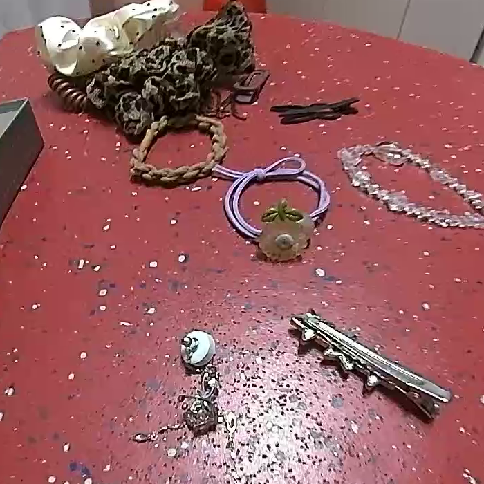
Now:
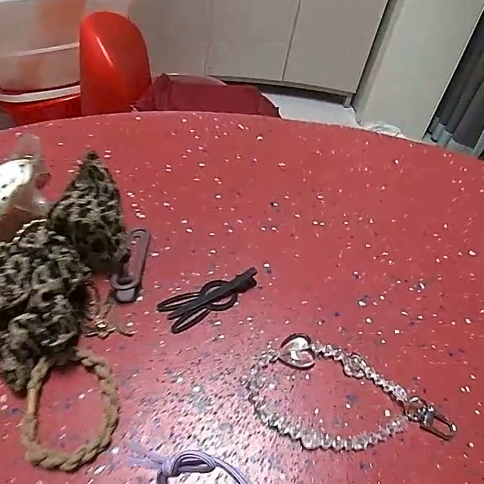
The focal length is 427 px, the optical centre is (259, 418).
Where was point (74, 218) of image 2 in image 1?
[211, 34]
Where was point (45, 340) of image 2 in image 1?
[173, 96]
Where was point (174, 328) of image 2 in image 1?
[283, 121]
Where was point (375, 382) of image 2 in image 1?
[457, 190]
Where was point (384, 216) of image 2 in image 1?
[472, 108]
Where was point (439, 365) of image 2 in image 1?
out of view
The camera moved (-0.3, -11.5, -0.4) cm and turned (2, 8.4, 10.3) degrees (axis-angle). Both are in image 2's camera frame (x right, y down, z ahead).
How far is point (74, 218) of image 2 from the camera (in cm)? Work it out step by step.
Same point in image 1: (211, 34)
Lens distortion: too large to triangulate
Estimated depth: about 17.9 cm
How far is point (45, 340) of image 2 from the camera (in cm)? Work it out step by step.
Same point in image 1: (173, 96)
Lens distortion: too large to triangulate
Estimated depth: about 17.3 cm
